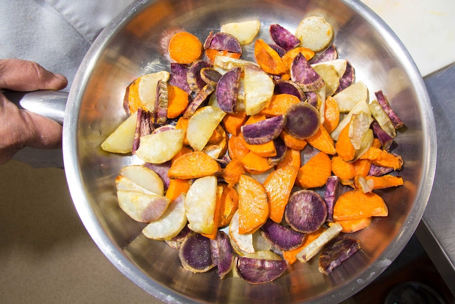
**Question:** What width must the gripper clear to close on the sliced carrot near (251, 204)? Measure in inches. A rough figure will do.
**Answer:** 1 inch

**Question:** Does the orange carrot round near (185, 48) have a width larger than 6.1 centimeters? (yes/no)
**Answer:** no

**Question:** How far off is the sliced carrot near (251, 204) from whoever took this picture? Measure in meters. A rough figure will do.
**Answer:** 0.37 meters

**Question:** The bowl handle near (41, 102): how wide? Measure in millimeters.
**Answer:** 21 millimeters

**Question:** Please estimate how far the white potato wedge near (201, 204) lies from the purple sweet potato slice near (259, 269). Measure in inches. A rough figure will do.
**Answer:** 3 inches

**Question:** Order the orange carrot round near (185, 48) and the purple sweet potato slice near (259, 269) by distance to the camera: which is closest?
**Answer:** the purple sweet potato slice

